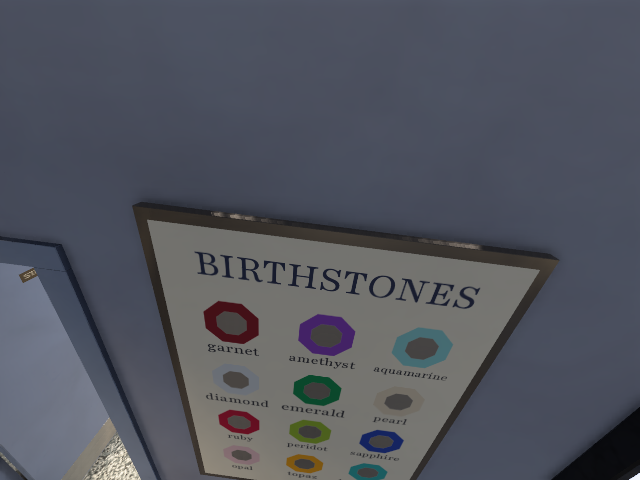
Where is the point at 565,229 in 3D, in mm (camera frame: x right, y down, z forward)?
(359, -15, 349)

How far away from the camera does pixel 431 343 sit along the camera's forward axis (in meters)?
0.438

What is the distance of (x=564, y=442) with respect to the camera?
581 mm

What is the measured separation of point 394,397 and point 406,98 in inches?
22.19

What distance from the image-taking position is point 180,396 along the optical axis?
1.863ft

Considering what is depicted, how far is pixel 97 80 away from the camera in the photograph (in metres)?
0.304

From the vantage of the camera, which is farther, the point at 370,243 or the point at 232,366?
the point at 232,366

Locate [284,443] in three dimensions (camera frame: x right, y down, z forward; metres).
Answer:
(-0.094, 0.539, 0.631)

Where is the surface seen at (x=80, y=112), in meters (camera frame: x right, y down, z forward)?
(-0.324, -0.172, 0.322)

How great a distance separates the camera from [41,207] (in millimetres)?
390

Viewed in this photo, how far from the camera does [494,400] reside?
0.529 m

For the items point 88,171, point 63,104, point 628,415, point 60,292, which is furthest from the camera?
point 628,415

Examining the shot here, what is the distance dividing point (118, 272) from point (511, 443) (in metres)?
0.977

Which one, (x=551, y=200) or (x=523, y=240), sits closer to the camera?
(x=551, y=200)

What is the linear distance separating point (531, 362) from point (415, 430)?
0.981 ft

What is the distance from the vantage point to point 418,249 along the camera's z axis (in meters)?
0.356

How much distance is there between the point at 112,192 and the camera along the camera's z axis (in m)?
0.370

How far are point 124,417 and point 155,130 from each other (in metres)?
0.768

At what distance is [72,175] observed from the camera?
0.362m

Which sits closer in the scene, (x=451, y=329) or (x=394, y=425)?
(x=451, y=329)

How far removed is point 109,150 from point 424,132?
0.438m

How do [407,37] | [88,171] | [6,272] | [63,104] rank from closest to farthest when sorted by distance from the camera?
[407,37]
[63,104]
[88,171]
[6,272]

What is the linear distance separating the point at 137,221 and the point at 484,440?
2.975 ft
